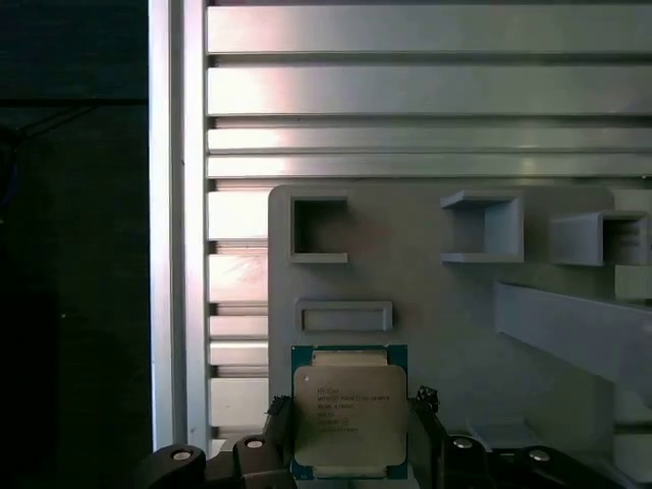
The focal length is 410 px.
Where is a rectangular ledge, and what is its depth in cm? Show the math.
Position in the image: (354, 316)
Endpoints: (296, 316), (391, 316)
Size in the image = 391 - 296 = 95 px
Physical size ≈ 5.6 cm
Depth = focal length · physical size / size in the image = 410 · 5.6 / 95 = 24.2 cm
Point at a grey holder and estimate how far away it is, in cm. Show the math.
Position in the image: (607, 236)
Endpoints: (598, 212), (601, 265)
Size in the image = √((601 - 598)² + (265 - 212)²) = 53 px
Physical size ≈ 2.8 cm
Depth = focal length · physical size / size in the image = 410 · 2.8 / 53 = 21.7 cm
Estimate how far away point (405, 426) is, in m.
0.153
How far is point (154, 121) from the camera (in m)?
0.257
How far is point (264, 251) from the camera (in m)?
0.259
